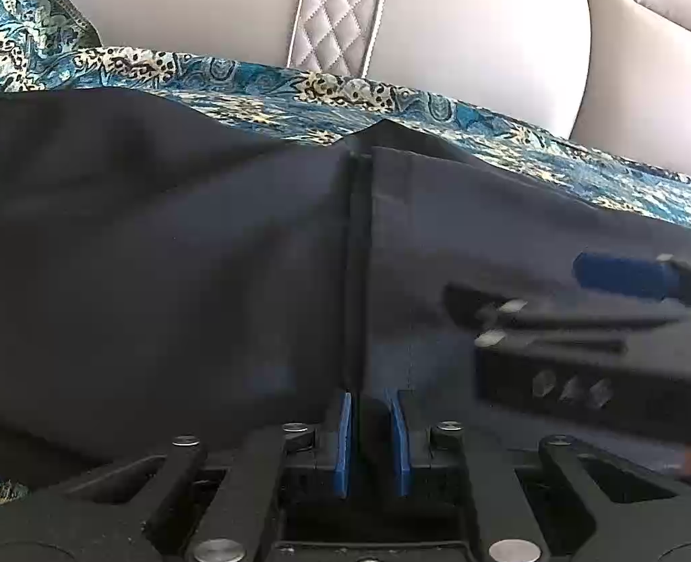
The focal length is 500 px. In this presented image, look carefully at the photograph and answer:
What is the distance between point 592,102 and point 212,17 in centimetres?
47.8

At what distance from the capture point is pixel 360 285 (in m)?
0.202

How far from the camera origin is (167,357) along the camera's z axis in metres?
0.159

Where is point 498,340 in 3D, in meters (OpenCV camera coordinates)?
(0.043, 0.017, 0.136)

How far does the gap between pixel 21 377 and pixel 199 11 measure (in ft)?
1.497

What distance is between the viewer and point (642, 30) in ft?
1.764

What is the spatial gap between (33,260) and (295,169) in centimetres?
13.3

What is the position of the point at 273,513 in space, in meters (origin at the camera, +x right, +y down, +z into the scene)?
(-0.012, 0.037, 0.072)

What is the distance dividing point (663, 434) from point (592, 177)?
1.284 ft

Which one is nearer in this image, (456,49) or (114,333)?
(114,333)

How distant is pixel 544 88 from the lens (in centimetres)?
54.1

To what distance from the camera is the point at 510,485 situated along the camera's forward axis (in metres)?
0.076

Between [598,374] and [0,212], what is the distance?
235mm

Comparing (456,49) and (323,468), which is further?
(456,49)

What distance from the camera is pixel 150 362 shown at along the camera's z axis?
0.511 feet

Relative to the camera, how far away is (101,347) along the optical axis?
0.502ft

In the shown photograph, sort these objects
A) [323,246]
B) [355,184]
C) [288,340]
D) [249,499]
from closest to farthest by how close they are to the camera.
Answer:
1. [249,499]
2. [288,340]
3. [323,246]
4. [355,184]

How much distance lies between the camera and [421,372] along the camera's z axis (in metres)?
0.169

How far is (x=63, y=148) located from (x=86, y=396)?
0.469 feet

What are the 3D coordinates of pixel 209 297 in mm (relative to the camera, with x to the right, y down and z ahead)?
(-50, 6, 180)

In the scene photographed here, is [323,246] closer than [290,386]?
No

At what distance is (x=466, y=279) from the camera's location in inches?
8.45

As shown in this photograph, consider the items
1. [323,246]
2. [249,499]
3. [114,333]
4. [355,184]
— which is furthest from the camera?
[355,184]
